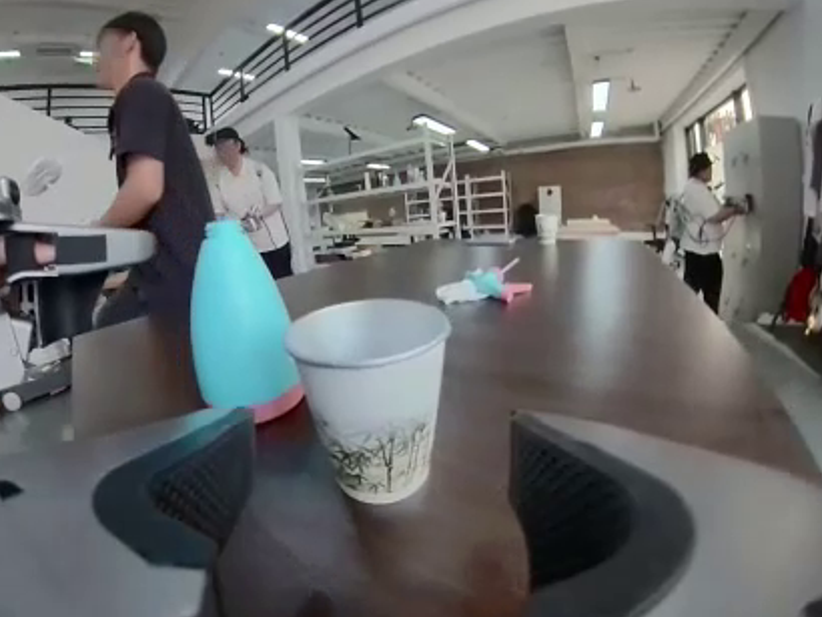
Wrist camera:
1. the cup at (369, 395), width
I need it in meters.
0.057 m
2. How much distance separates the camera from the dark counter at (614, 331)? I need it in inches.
10.7 in
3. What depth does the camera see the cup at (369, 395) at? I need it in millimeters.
111 mm
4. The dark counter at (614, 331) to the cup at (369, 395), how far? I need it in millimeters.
302 mm
